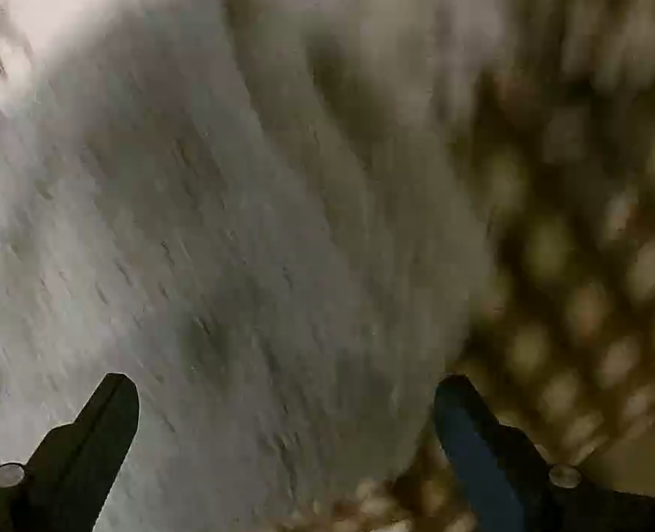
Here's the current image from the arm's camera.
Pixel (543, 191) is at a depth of 0.16 meters.
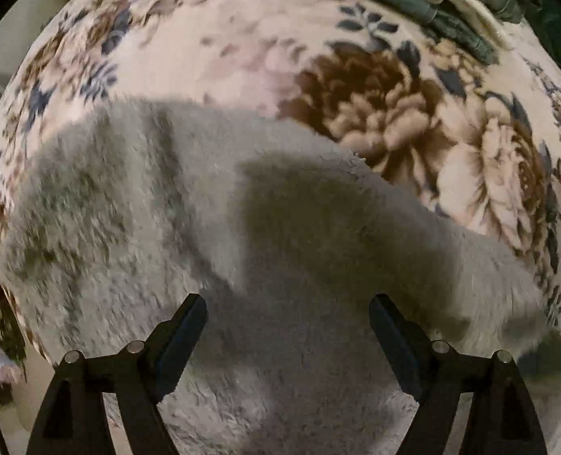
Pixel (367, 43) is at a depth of 0.30 meters.
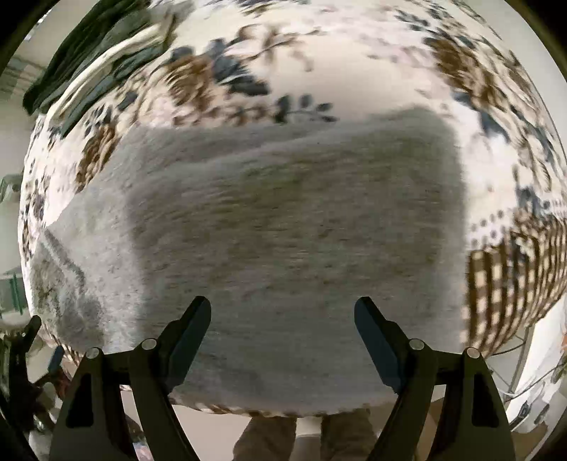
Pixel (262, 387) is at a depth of 0.15 meters.
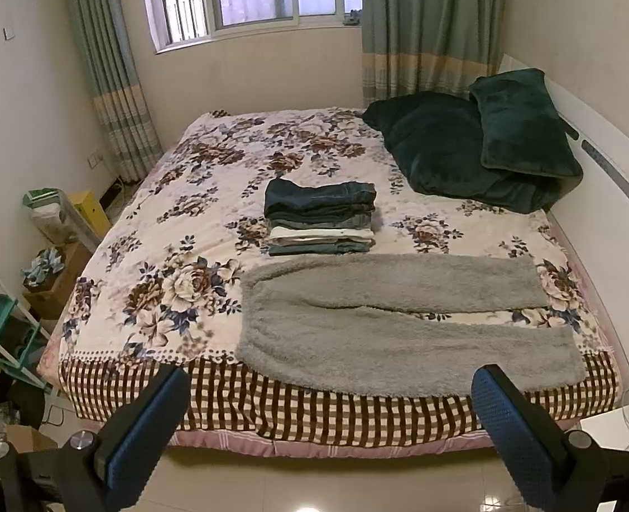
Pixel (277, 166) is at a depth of 1.51 meters.
